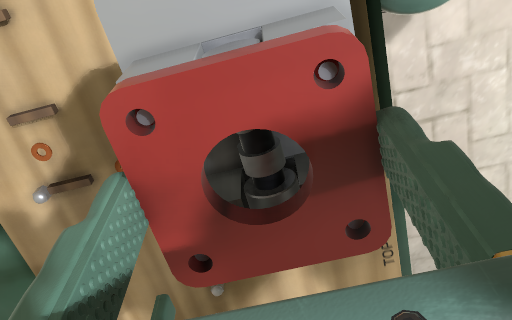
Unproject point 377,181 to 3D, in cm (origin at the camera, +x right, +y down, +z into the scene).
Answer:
(4.1, 0.7, 14.8)

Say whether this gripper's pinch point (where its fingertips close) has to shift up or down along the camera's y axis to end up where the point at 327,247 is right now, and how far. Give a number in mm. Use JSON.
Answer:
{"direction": "down", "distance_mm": 31}

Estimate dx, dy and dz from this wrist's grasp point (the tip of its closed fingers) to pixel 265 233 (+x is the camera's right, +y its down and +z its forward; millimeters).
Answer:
(4, 25, 5)

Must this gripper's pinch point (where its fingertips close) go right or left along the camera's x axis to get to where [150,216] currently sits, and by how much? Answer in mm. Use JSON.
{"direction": "left", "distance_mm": 37}

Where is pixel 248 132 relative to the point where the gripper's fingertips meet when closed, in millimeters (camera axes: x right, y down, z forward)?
(-3, -13, 19)

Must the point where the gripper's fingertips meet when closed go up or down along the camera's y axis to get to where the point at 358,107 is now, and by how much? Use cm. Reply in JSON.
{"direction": "up", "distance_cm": 1.8}

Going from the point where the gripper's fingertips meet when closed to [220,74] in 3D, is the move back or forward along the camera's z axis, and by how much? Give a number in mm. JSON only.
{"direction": "back", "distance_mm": 24}

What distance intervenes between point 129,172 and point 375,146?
0.082 meters

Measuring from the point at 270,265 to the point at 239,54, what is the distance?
0.265 feet

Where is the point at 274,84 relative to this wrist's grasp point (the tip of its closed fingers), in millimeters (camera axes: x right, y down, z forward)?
(6, -25, -22)

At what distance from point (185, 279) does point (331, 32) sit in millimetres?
105

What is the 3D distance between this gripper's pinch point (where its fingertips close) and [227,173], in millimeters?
50

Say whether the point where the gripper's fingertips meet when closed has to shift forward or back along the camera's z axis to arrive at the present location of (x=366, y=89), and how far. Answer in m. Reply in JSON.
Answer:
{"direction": "back", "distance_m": 0.021}

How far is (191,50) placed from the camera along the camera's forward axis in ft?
0.545

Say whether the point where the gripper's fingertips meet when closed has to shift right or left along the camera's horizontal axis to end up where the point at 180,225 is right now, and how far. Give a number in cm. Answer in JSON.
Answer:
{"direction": "left", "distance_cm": 2.7}

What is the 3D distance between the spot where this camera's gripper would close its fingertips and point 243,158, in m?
0.026

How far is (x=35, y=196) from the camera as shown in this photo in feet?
1.370

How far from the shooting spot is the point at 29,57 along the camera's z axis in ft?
1.211

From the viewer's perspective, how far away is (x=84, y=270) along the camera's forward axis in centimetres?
10.8

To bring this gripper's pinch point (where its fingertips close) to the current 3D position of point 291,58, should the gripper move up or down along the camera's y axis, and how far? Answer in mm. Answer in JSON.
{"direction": "up", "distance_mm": 32}
